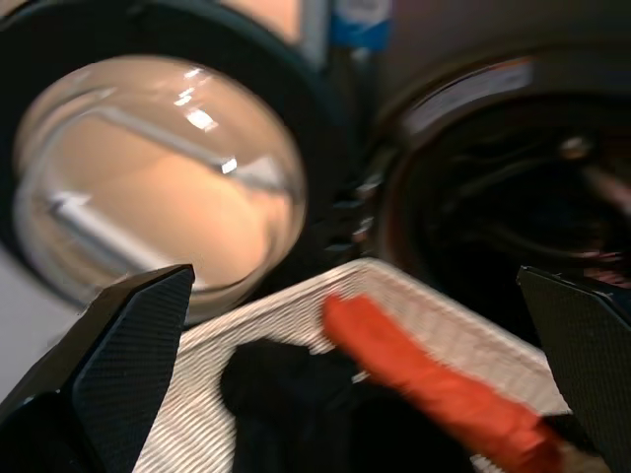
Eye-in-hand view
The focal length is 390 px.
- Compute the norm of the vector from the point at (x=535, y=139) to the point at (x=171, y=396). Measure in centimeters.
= 41.8
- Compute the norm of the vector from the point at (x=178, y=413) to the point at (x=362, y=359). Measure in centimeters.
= 18.9
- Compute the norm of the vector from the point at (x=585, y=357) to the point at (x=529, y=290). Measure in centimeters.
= 2.5
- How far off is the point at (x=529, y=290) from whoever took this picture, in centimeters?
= 10.3
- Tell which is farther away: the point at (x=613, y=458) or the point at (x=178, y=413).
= point at (x=178, y=413)
